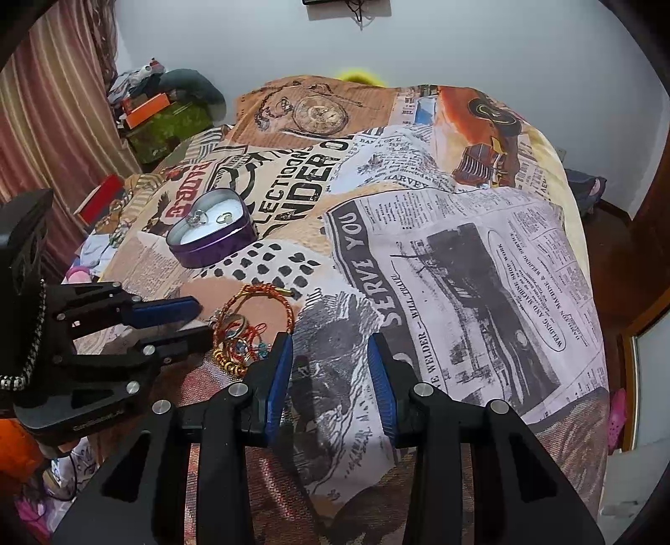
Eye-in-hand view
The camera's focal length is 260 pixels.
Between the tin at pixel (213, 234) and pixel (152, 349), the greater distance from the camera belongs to the tin at pixel (213, 234).
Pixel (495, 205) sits 23.4 cm from the camera.
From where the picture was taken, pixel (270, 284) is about 18.0 cm away.
